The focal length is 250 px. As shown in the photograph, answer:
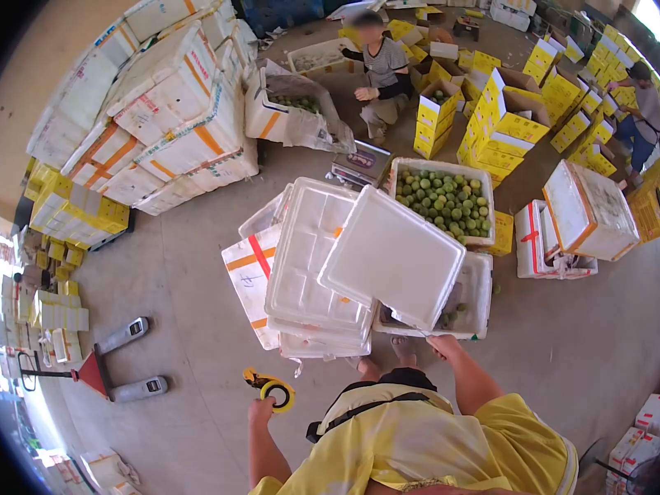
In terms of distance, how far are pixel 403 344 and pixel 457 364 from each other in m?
0.781

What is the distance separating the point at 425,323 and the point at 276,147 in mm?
1392

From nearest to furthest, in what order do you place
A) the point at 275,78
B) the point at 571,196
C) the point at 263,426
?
the point at 263,426 → the point at 571,196 → the point at 275,78

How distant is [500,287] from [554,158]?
1.482 meters

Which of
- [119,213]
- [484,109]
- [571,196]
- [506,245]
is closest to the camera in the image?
[571,196]

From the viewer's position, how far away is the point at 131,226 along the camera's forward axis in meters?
1.644

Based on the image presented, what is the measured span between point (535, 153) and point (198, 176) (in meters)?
2.672

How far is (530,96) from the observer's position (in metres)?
0.720

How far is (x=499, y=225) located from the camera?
123.2 cm

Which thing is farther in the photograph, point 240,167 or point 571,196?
point 240,167

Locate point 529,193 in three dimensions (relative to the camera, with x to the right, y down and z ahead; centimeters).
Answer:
(164.5, -45.1, 157.4)

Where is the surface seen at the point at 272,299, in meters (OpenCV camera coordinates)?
(-0.231, 0.207, 0.980)

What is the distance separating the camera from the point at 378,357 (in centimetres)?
127.6

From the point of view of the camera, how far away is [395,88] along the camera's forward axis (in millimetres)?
1532

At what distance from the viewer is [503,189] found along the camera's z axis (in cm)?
149.5

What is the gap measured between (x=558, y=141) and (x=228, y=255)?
2.441 meters

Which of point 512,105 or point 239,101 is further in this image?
point 239,101

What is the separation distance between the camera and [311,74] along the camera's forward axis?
156.2 cm

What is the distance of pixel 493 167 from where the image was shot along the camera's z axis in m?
1.117

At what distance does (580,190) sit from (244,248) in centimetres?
167.2

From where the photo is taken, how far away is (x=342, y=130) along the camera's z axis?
1487mm

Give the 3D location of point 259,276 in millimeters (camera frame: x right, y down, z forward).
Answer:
(-348, 139, 1203)

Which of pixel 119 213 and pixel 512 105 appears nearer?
pixel 512 105
